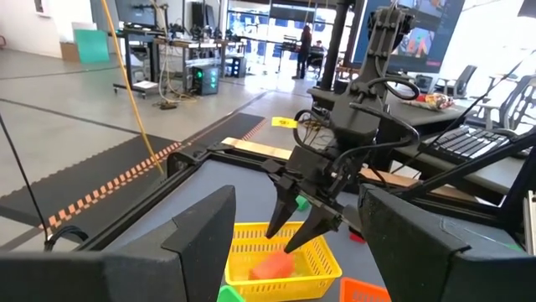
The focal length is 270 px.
tool tip to the yellow tray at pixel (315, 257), in tool frame Answer: Right: 59 millimetres, down: 237 millimetres, forward: 242 millimetres
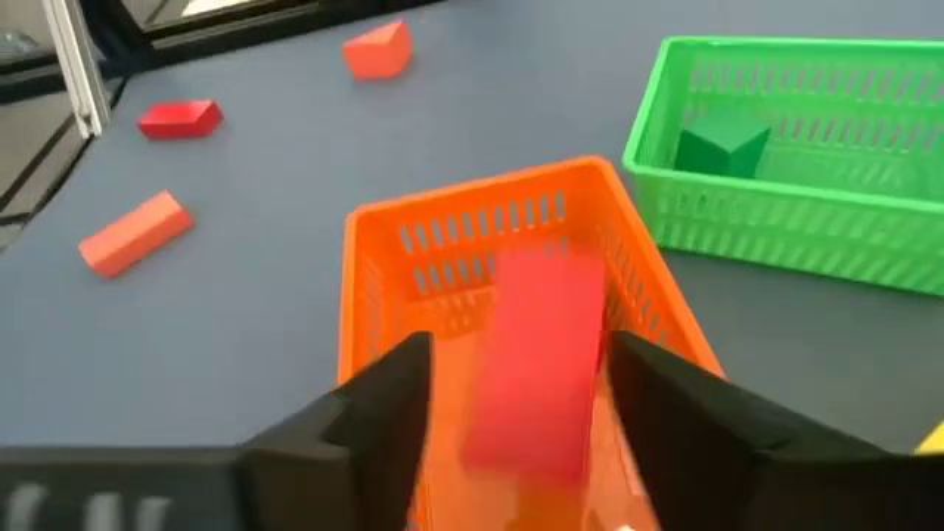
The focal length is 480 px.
tool tip to the small green block at pixel (723, 140), in tool frame Answer: Right: 108 millimetres, up: 33 millimetres, forward: 138 millimetres
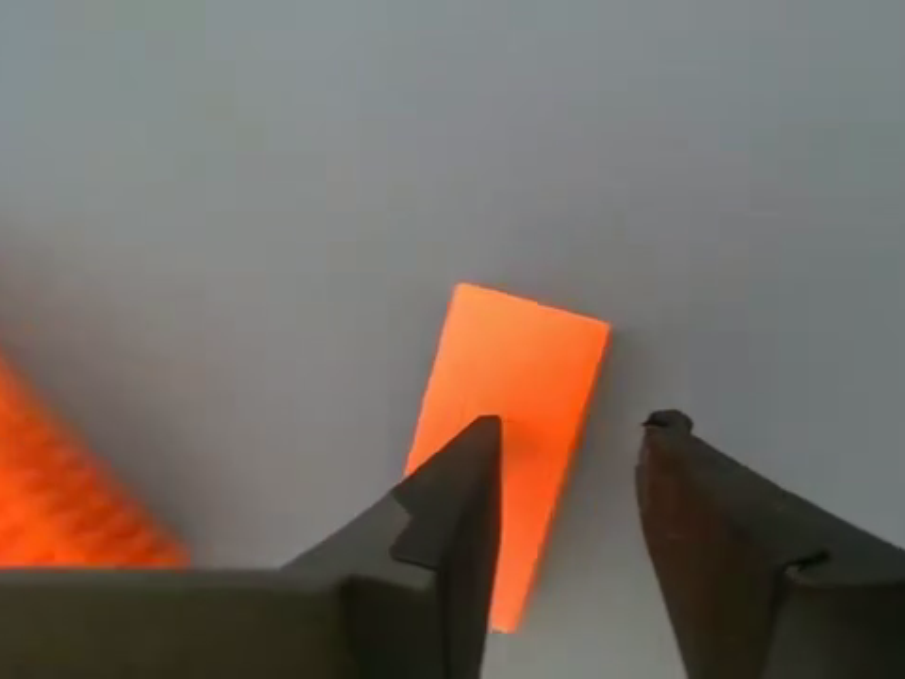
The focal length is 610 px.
tool tip to the orange-red block at pixel (521, 347), in tool frame Answer: Left: 8 millimetres, up: 17 millimetres, forward: 7 millimetres
